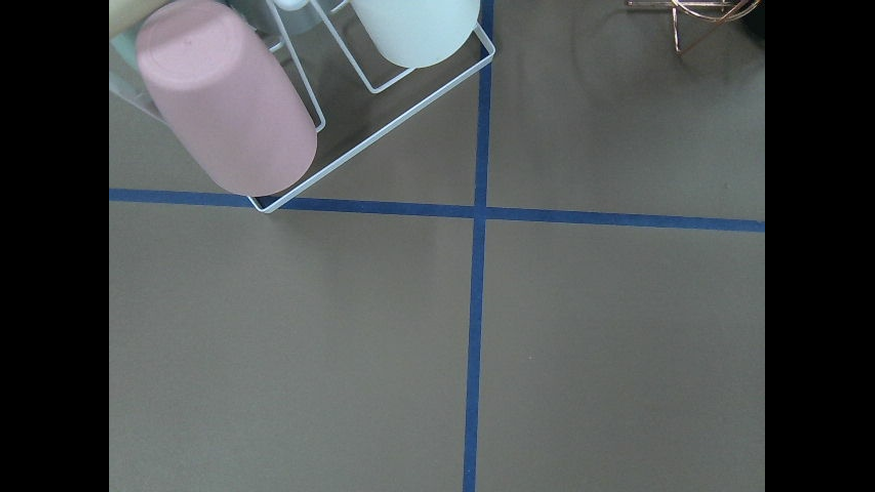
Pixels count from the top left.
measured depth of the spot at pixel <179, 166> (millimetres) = 375
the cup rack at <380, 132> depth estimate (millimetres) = 374
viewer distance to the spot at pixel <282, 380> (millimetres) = 371
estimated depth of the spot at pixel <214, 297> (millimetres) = 371
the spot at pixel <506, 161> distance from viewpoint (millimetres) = 386
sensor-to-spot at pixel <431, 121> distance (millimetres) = 385
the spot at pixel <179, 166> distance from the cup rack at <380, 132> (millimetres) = 160
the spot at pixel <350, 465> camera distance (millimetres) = 370
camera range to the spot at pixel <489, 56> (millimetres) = 378
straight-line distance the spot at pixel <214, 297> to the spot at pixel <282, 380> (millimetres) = 84
